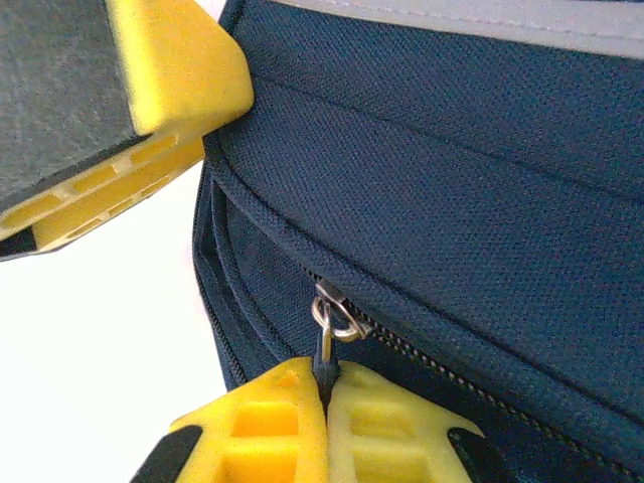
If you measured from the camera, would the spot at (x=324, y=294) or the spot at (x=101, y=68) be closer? The spot at (x=101, y=68)
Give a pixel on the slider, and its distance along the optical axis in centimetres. (x=337, y=315), 8.3 cm
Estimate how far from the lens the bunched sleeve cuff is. Not in frame
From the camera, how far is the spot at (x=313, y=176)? 8.5 cm
